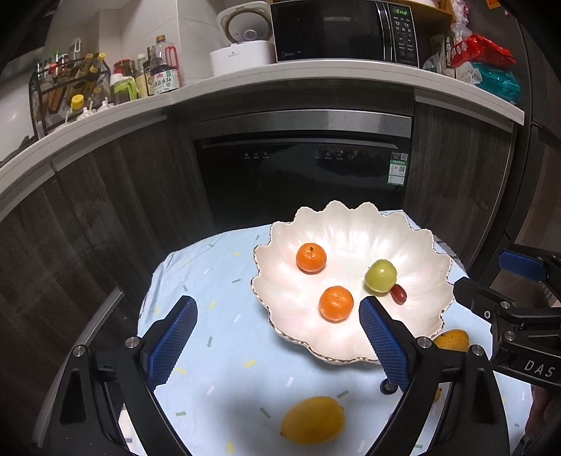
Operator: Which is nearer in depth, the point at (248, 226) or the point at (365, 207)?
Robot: The point at (365, 207).
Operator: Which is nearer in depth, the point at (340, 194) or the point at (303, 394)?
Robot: The point at (303, 394).
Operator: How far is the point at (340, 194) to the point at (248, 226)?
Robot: Approximately 32 cm.
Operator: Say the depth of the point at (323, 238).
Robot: Approximately 37 cm.
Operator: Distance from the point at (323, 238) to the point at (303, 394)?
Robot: Approximately 25 cm.
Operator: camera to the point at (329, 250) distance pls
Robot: Approximately 37 cm.
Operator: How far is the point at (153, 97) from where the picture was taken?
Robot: Approximately 40 cm.
